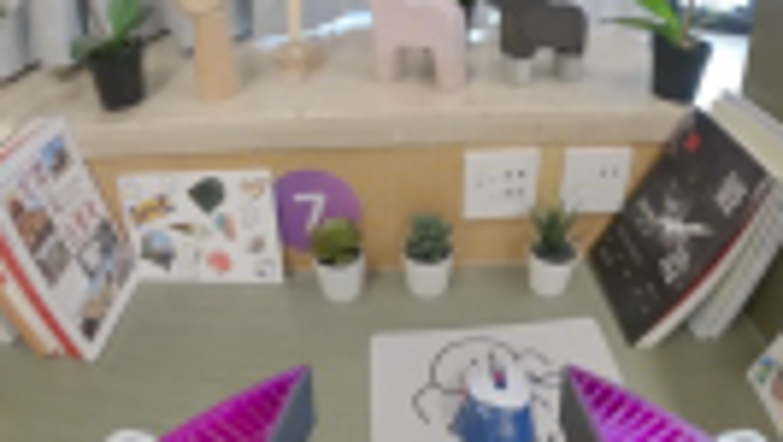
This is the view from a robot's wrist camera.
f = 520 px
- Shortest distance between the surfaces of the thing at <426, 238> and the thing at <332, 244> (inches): 2.0
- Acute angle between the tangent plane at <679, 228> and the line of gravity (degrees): 25
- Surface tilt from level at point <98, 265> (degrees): 77
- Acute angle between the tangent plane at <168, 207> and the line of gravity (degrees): 10
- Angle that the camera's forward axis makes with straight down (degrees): 55
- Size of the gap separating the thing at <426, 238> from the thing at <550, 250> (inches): 3.6
